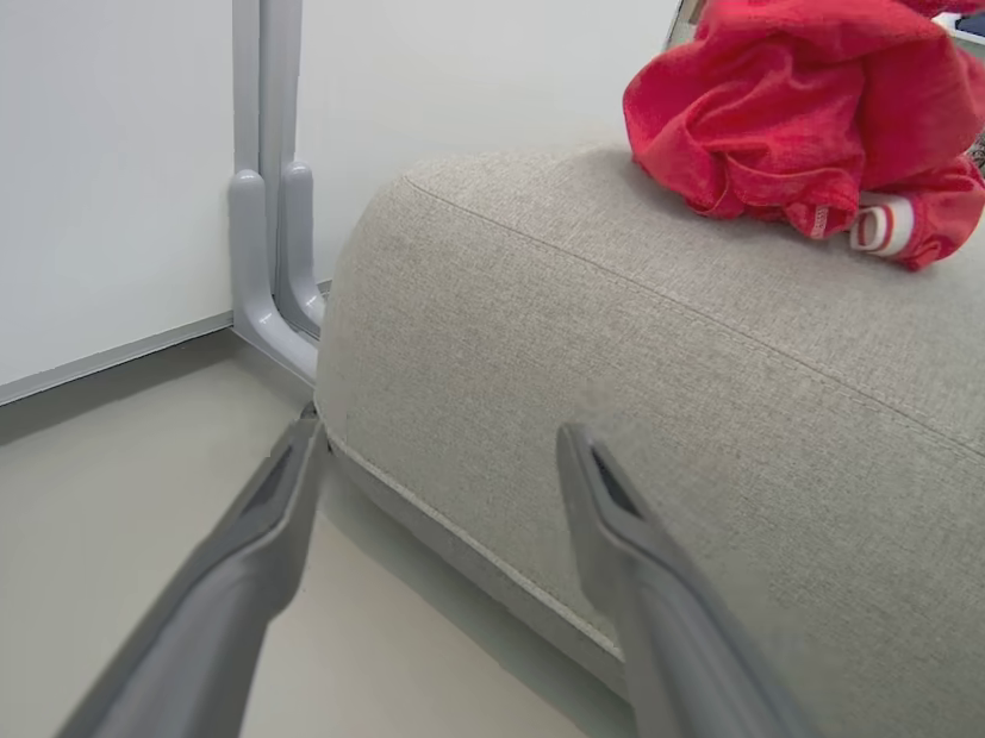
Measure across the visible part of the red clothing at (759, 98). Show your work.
True span ≈ 17.8 cm
Endpoints: (633, 77), (978, 137)
Apparent span = √((978 − 633)² + (137 − 77)²) = 350 px
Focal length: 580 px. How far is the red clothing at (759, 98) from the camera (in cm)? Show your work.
Depth = focal length × true span ÷ apparent span = 580 × 17.8 ÷ 350 = 29.5 cm
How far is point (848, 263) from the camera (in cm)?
31.7
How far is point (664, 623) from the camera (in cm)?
7.0
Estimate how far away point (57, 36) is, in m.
0.408
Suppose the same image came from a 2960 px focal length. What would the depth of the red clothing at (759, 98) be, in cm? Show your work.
Depth = focal length × true span ÷ apparent span = 2960 × 17.8 ÷ 350 = 150.5 cm
